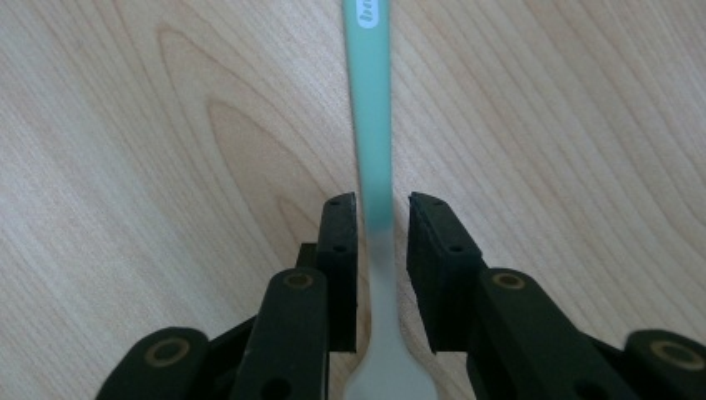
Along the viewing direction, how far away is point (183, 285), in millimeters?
120

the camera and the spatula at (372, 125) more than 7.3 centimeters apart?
Yes.

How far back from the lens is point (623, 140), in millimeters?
129

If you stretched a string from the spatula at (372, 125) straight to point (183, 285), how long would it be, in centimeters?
8.2

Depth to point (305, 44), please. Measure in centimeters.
12.0

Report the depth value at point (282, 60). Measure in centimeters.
12.0

